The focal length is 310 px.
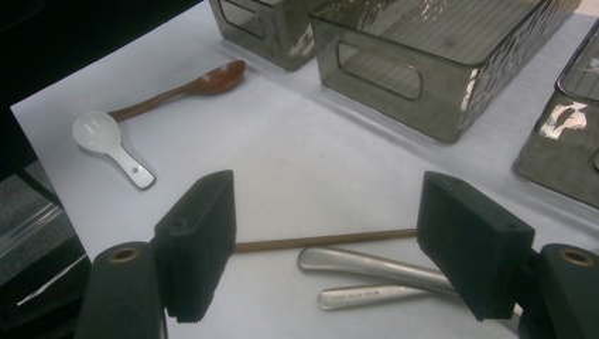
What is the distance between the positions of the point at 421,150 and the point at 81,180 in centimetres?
32.3

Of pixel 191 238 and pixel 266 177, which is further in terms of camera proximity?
pixel 266 177

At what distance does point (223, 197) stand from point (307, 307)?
138 mm

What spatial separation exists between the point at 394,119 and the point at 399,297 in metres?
0.155

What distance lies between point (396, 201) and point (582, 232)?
0.114 m

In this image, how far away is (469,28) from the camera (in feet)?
1.106

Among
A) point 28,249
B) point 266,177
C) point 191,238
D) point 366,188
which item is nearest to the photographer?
point 191,238

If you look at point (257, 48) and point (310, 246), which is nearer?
point (310, 246)

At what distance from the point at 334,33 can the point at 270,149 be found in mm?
114

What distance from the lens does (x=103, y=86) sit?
0.401 m

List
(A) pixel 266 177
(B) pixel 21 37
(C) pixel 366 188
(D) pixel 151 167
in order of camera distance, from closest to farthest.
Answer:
1. (C) pixel 366 188
2. (A) pixel 266 177
3. (D) pixel 151 167
4. (B) pixel 21 37

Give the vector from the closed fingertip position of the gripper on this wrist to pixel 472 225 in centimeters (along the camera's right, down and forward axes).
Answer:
(3.3, 0.7, -3.9)

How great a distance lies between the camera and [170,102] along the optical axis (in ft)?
1.164

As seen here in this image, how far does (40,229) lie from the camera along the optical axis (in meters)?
1.133

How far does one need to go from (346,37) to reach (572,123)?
0.161m

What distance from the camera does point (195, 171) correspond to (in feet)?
0.932

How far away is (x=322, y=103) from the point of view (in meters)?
0.309

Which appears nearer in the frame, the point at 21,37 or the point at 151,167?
the point at 151,167

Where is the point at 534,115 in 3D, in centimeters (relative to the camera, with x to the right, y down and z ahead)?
(19.7, -4.6, 25.4)

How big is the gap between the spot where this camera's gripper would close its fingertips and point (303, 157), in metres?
0.160

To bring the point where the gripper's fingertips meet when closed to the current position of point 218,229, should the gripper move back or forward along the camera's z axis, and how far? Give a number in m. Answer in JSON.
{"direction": "back", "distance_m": 0.030}

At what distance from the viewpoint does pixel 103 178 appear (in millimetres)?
299

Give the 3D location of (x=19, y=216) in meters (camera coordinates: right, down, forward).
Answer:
(-1.090, 0.183, 1.186)

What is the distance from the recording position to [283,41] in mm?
320

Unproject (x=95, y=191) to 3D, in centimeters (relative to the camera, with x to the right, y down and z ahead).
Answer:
(-19.4, 2.1, 29.1)

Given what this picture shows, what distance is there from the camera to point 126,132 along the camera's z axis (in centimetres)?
33.7

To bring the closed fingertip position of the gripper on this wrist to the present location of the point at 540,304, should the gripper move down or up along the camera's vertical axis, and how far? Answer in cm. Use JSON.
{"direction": "down", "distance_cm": 2.0}
